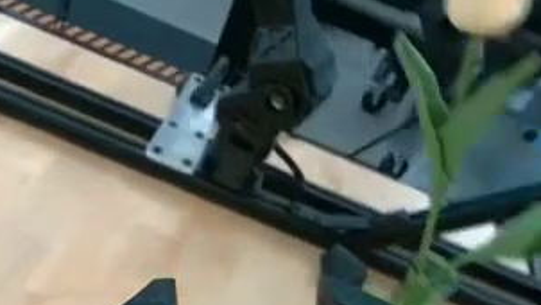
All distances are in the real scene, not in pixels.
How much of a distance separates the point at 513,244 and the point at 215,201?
32.3 cm

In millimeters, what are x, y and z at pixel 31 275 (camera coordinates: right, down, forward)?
(-178, 91, 408)

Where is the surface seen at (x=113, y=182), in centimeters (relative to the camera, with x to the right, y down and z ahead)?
(-14.6, 2.7, 52.8)

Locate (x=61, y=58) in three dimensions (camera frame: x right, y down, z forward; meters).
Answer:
(-0.238, -0.107, 0.650)

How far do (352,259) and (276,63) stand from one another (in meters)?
0.18

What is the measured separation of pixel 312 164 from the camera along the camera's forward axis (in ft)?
2.23

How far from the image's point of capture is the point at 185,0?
3123 mm

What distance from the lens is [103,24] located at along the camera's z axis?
258.8cm

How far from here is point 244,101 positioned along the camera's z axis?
1.668 feet

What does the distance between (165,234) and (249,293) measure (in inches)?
3.54

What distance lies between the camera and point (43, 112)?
0.54 meters

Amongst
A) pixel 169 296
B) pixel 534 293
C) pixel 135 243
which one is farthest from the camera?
pixel 534 293

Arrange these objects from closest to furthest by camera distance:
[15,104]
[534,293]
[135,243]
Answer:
[135,243], [15,104], [534,293]

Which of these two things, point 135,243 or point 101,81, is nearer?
point 135,243

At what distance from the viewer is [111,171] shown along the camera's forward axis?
539 mm

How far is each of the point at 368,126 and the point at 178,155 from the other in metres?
2.25

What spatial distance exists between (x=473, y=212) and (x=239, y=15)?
2.208ft

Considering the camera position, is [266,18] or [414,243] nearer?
[266,18]

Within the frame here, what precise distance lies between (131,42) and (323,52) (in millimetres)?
2182

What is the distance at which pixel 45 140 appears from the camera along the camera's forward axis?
21.12 inches

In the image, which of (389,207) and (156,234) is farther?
(389,207)

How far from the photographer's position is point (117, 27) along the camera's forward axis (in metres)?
2.61

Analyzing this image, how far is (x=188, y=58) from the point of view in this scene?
8.622ft
